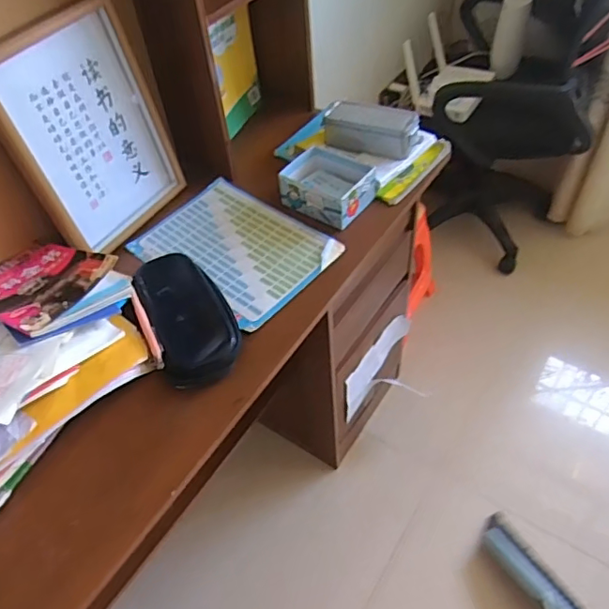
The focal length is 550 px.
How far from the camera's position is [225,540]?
48.63 inches

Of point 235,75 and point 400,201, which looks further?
point 235,75

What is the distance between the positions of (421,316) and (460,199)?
52.4 cm

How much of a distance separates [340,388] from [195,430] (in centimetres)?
50.0

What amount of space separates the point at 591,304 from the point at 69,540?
1959 millimetres

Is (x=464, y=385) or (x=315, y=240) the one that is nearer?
(x=315, y=240)

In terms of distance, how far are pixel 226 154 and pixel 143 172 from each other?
139mm

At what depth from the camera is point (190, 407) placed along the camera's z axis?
0.664 m

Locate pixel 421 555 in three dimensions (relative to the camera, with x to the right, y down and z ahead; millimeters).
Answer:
(264, 566, 1229)

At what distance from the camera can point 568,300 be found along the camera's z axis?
202.2 cm

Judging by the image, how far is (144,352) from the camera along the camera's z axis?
2.299 ft

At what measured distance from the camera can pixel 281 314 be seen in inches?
30.07

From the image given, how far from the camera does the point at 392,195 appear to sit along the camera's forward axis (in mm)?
892

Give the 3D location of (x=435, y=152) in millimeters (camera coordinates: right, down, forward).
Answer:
(228, -264, 950)

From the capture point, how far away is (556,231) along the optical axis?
6.005 ft

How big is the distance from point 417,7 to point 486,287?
993mm

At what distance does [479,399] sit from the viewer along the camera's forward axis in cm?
244.3

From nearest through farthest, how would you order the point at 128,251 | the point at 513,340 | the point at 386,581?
the point at 128,251, the point at 386,581, the point at 513,340

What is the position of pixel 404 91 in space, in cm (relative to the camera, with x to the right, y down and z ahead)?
(29.4, -62.3, 160.0)

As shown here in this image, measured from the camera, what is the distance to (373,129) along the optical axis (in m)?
0.890

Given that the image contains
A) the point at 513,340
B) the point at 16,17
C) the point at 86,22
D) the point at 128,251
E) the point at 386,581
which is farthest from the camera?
the point at 513,340

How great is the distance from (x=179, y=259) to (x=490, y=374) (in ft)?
6.264
